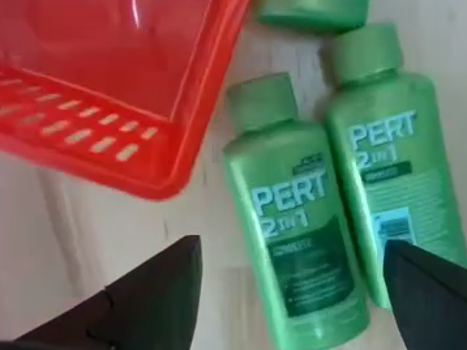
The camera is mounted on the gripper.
<question>Moving right, would the red basket at [47, 47] be retreating from the gripper? (yes/no)</question>
<answer>no</answer>
<question>Where is the green bottle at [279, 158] relative to the red basket at [47, 47] in the image, left or right?</question>
<answer>right</answer>
<question>What vertical direction in the picture is the red basket at [47, 47] from the green bottle, up or down?</question>
<answer>up</answer>
